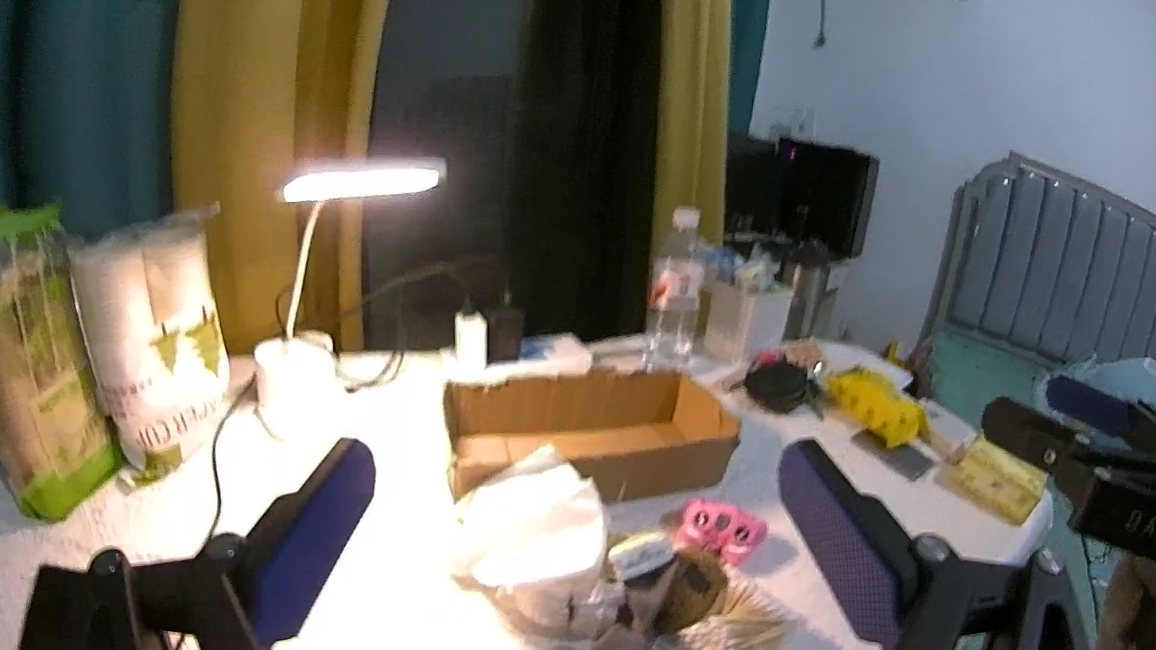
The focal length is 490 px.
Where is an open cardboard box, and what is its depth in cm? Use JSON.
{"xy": [589, 430], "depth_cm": 50.8}
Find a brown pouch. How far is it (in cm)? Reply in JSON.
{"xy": [696, 589], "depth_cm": 28.7}
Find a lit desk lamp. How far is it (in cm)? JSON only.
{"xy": [295, 350], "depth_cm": 44.9}
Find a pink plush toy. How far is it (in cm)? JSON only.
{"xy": [724, 523], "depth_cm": 36.0}
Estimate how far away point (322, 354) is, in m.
0.464
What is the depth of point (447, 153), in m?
0.930
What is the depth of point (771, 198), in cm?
189.9
